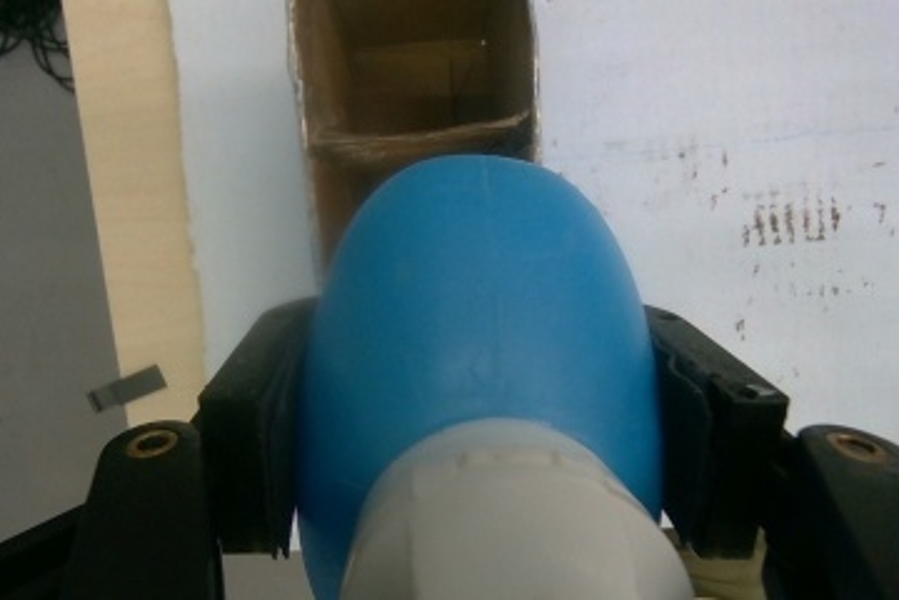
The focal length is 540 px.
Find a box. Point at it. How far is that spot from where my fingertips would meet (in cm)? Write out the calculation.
Where the fingertips would meet: at (458, 336), depth: about 11.4 cm
Box: at (413, 68), depth: about 39.0 cm
Ahead = object depth - fingertip depth = 39.0 - 11.4 = 27.6 cm
Right of the fingertips: about -0.9 cm
Down from the fingertips: about -17.5 cm
Distance = sqrt(ahead^2 + right^2 + down^2) = sqrt(27.6^2 + (-0.9)^2 + (-17.5)^2) = 32.7 cm
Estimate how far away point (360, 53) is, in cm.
38.8
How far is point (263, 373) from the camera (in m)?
0.078
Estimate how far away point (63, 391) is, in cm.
114.8
